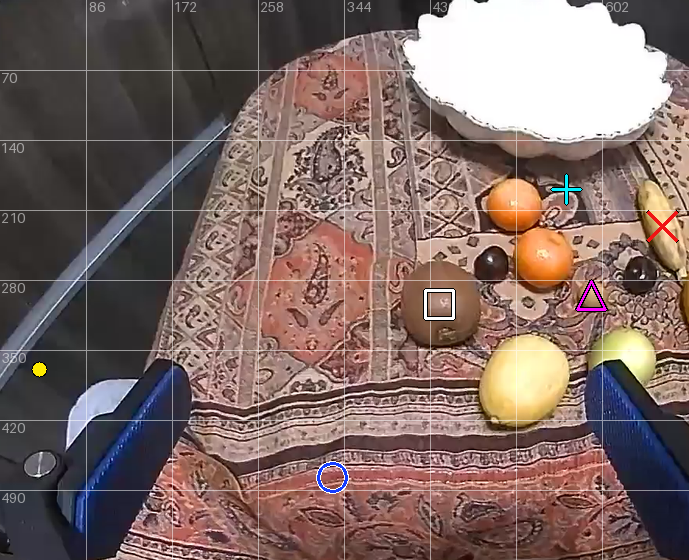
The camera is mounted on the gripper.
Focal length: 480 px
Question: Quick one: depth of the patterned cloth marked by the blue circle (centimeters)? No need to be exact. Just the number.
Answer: 31

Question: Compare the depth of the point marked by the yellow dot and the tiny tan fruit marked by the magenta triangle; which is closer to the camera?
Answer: tiny tan fruit marked by the magenta triangle

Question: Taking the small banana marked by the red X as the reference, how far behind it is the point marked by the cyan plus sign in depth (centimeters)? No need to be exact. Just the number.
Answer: 7

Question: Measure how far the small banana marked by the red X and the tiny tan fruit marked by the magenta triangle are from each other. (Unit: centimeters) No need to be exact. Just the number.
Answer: 10

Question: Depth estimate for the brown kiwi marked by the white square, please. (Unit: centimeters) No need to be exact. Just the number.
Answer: 32

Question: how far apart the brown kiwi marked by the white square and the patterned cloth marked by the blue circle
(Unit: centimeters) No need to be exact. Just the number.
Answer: 14

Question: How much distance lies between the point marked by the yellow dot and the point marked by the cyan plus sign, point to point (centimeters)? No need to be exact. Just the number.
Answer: 66

